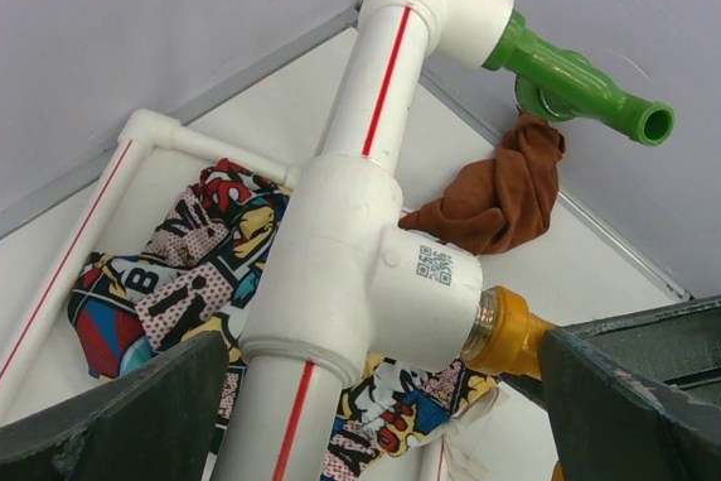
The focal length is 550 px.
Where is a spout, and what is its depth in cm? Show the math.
Location: (564, 91)
Edges: (496, 45), (656, 145)
Span in pixels = √((656 − 496)² + (145 − 45)²) = 189 px
Real span ≈ 9.0 cm
Depth = focal length × real span ÷ span in pixels = 550 × 9.0 ÷ 189 = 26.2 cm
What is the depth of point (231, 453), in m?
0.119
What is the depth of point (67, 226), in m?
0.515
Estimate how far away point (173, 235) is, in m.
0.498
